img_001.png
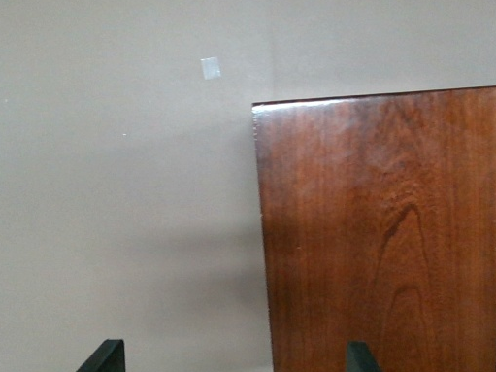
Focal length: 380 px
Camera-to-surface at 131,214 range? 60.4 cm.
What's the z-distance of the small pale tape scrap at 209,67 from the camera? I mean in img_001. 57.7 cm.
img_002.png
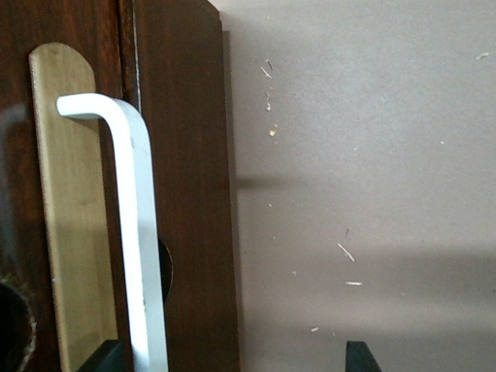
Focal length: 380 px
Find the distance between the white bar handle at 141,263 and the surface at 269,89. 18.1 cm.
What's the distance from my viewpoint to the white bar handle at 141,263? 13.6 cm.
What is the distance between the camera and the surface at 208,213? 24.8 cm.
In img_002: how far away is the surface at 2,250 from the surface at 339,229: 20.4 cm.
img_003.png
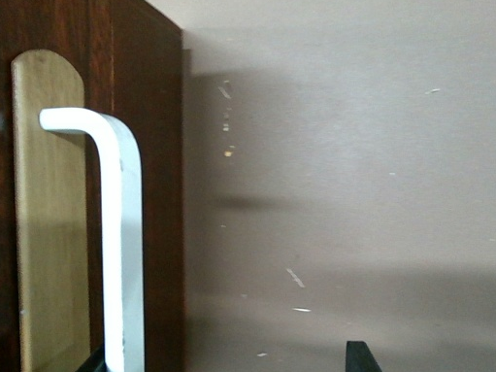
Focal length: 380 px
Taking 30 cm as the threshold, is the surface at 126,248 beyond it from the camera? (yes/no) No.
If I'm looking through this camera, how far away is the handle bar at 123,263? 12.4 cm.
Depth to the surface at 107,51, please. 18.1 cm.
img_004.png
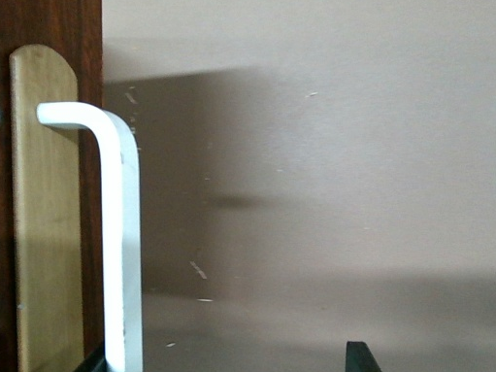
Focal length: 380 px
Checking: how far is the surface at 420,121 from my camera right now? 24.0 cm.
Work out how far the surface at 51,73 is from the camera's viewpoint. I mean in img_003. 14.9 cm.
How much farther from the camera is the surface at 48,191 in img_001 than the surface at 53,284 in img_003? 45.8 cm.
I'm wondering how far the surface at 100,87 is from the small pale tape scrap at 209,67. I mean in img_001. 16.9 cm.
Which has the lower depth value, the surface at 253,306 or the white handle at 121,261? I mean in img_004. The white handle at 121,261.
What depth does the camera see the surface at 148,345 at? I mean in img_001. 62.7 cm.
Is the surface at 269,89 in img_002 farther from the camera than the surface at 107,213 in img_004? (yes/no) Yes.
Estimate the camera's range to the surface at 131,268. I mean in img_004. 12.6 cm.
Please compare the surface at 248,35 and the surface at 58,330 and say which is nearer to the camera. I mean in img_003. The surface at 58,330.
